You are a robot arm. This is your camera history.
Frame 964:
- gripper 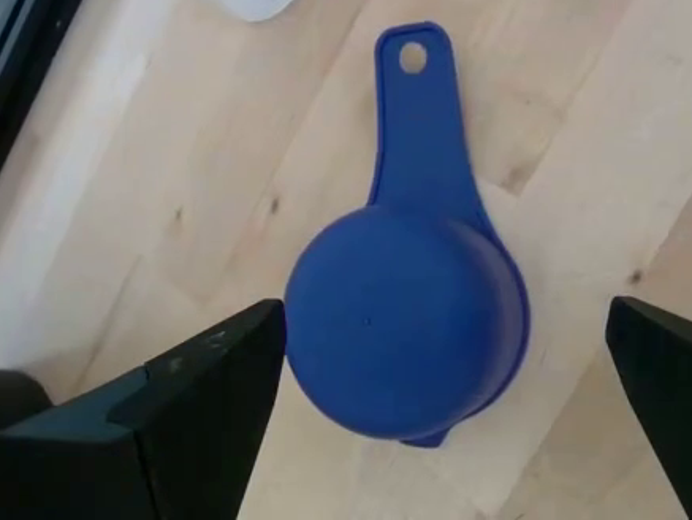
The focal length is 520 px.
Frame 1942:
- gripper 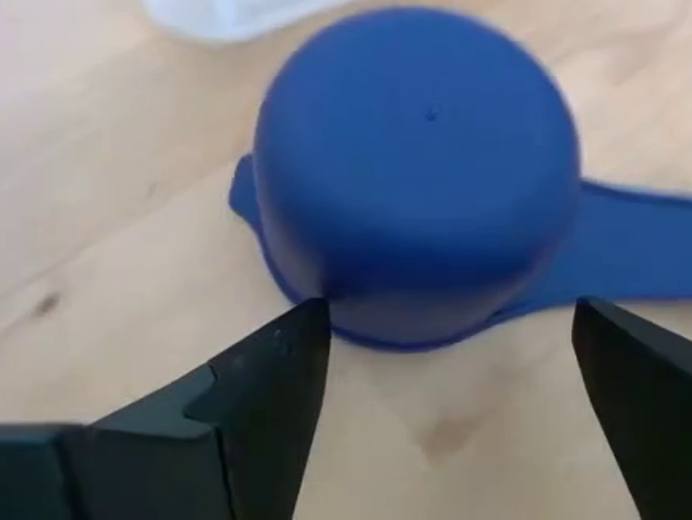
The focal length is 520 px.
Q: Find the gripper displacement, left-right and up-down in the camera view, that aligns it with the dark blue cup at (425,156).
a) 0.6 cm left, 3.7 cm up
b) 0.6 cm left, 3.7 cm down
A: a) 0.6 cm left, 3.7 cm up
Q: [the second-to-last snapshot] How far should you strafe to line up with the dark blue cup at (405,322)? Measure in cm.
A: 0.9 cm left
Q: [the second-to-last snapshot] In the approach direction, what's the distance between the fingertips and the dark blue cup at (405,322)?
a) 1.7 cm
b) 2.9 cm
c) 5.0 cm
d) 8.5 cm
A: b) 2.9 cm
